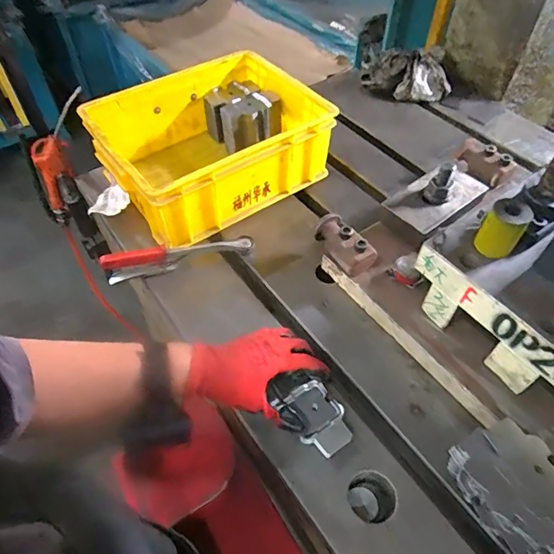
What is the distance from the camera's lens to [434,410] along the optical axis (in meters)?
0.528

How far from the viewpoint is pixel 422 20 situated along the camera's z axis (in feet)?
5.350

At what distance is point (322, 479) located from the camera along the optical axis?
0.474 meters

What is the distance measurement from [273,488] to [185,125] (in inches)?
25.85

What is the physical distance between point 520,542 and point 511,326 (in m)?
0.209

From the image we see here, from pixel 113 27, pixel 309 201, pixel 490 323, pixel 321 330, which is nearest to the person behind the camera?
pixel 490 323

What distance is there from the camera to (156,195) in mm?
601

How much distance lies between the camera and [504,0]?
95.0 cm

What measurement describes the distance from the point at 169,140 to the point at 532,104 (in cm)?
91.3

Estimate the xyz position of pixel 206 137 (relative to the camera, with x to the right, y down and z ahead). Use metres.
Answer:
(-0.135, -0.264, 0.849)

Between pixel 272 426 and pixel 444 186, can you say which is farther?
pixel 444 186

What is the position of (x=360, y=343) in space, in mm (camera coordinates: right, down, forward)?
(112, 92, 595)

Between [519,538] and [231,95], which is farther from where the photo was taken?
[231,95]

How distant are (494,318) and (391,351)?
14.3 cm

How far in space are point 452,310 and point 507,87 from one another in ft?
2.387

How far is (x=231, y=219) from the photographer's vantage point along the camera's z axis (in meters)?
0.722

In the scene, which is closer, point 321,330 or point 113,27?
point 321,330

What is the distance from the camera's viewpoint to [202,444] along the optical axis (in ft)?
1.596

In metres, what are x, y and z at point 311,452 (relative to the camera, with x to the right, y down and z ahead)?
(0.039, 0.198, 0.486)

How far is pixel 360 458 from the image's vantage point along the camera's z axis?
488 mm

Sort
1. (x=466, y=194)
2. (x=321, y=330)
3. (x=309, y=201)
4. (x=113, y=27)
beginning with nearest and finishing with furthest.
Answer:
(x=321, y=330) → (x=466, y=194) → (x=309, y=201) → (x=113, y=27)

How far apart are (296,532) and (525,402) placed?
11.90 inches

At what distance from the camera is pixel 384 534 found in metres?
0.444
